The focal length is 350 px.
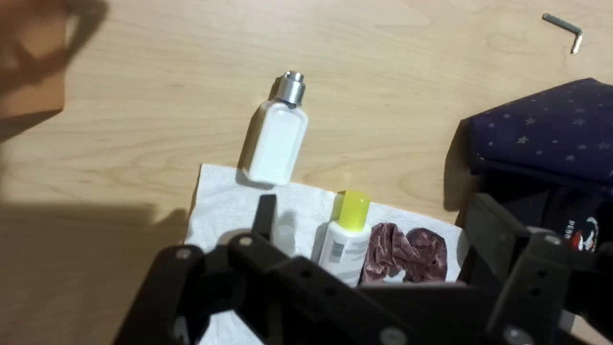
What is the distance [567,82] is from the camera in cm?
36.3

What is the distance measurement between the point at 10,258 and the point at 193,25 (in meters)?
0.189

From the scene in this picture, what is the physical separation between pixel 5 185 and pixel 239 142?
0.143 meters

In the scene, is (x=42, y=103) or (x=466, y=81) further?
(x=466, y=81)

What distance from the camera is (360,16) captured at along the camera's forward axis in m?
0.262

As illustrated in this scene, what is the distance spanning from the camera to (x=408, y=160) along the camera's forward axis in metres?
0.316

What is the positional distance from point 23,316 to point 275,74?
0.238m

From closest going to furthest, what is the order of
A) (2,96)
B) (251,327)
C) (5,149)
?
(251,327) → (2,96) → (5,149)

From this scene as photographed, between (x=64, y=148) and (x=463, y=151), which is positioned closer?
(x=64, y=148)

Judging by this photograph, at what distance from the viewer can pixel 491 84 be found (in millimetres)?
327

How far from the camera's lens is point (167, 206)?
0.251 meters

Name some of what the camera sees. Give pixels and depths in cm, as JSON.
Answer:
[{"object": "yellow-capped bottle", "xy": [347, 239], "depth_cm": 28.4}, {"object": "white bottle", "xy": [280, 139], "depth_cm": 24.4}, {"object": "maroon scrunchie", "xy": [407, 251], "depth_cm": 31.1}, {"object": "hex key", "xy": [565, 25], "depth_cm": 33.8}]

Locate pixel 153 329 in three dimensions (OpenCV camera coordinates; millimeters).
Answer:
(-35, 35, 79)

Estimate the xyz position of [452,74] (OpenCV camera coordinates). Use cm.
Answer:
(12.6, -8.7, 30.8)

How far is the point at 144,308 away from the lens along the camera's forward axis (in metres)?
0.085

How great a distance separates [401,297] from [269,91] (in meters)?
0.193

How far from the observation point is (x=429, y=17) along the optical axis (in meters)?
0.284

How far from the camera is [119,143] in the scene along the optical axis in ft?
0.748
